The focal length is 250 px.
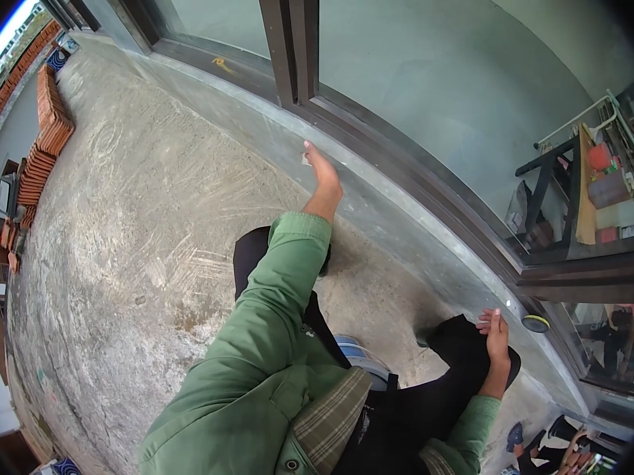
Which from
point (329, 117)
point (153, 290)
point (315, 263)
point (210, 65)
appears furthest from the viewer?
point (153, 290)

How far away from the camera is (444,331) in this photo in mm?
756

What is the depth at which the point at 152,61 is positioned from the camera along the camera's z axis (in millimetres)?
610

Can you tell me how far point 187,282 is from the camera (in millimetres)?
928

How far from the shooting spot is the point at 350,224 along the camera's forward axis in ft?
3.122

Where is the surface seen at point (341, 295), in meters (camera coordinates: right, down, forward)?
(0.096, 0.227, 0.929)

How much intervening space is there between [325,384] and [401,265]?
0.740m

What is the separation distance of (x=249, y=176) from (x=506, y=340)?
1.070 m

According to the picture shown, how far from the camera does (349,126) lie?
18.73 inches

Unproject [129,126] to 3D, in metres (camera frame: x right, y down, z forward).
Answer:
(-1.117, -0.675, 1.025)

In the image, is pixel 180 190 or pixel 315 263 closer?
pixel 315 263

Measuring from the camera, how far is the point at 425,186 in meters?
0.467

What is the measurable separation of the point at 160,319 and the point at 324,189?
0.947 m

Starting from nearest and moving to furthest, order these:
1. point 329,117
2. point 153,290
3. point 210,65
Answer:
1. point 329,117
2. point 210,65
3. point 153,290

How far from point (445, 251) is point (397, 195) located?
18.3 cm

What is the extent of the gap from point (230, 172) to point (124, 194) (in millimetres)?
630

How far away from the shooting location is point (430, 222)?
1.679 feet

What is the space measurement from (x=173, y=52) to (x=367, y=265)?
1.118m

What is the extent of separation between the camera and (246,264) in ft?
1.465

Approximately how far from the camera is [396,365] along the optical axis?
889mm

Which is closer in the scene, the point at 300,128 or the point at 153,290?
the point at 300,128

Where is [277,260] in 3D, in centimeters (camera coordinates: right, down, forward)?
(-6.2, 3.6, 38.2)

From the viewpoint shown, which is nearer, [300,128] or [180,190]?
[300,128]
